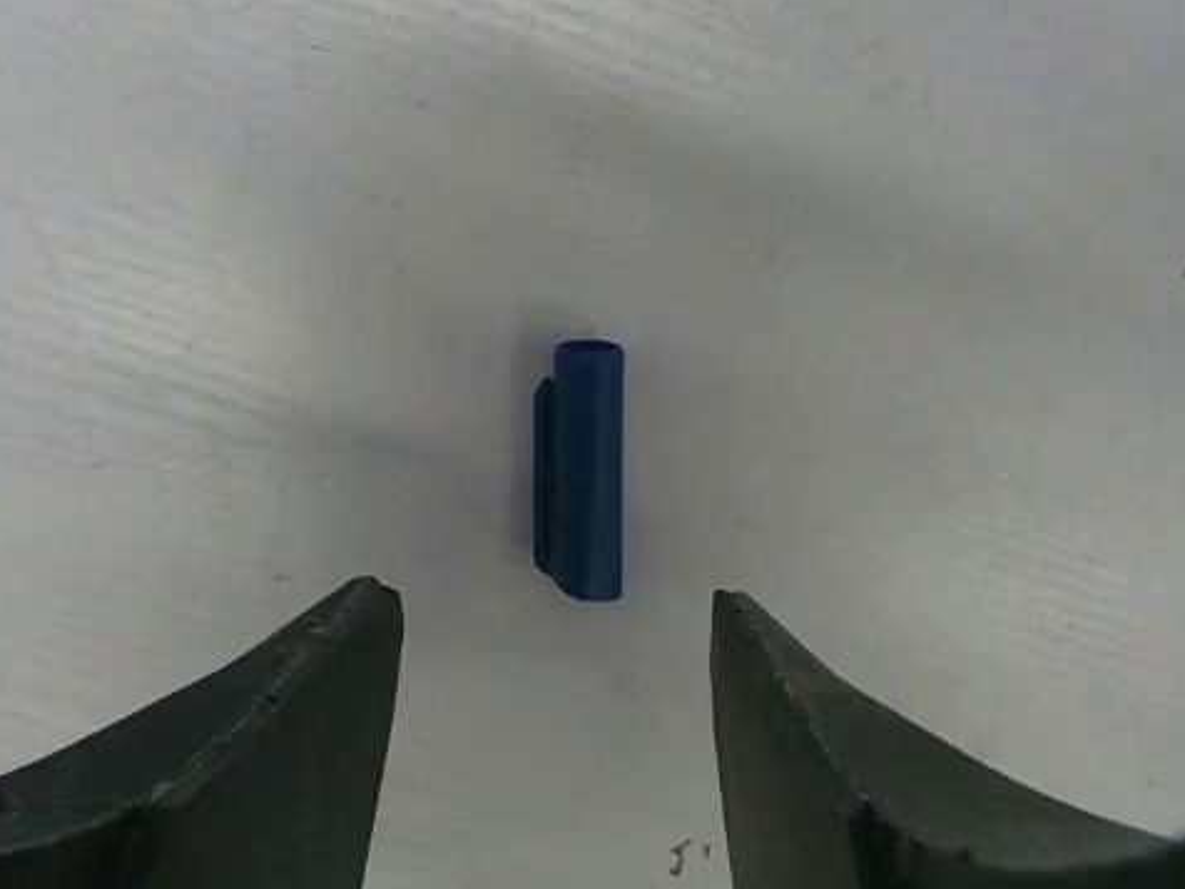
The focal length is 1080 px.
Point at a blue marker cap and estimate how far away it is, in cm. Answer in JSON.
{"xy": [578, 404], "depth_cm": 16.7}
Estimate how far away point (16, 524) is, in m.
0.172
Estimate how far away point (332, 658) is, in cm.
11.2
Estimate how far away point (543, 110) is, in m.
0.159
